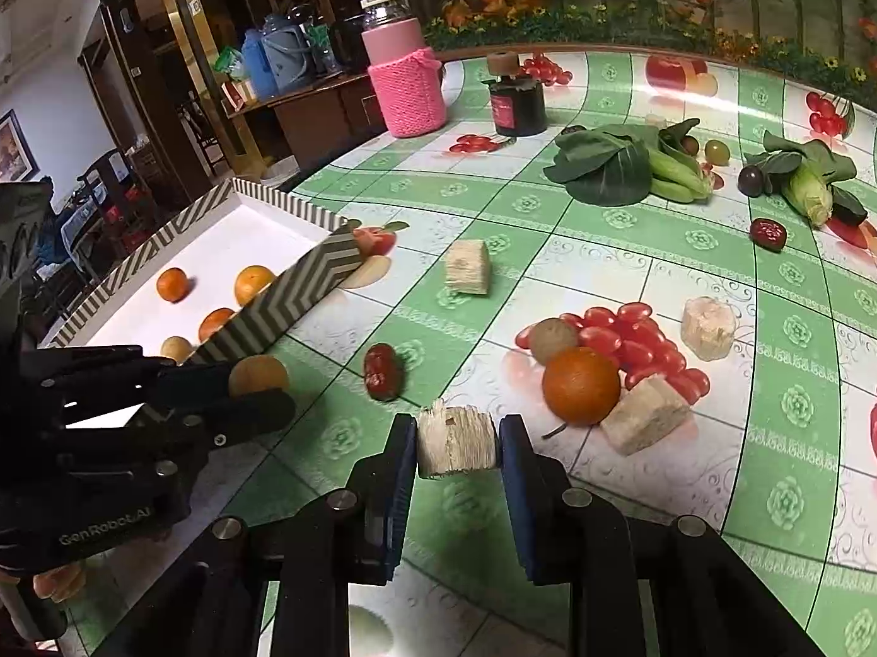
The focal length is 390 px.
<question>closest to cam between the red date and the dark jar at column 515, row 103?</question>
<answer>The red date</answer>
<question>Need the farther of the pink-sleeved jar at column 405, row 75 and the kiwi-like brown fruit from the camera.</question>
<answer>The pink-sleeved jar</answer>
<question>Can you estimate how wide the red date actually is, in cm? A rough figure will do. Write numbers in words.</question>
<answer>Two centimetres</answer>
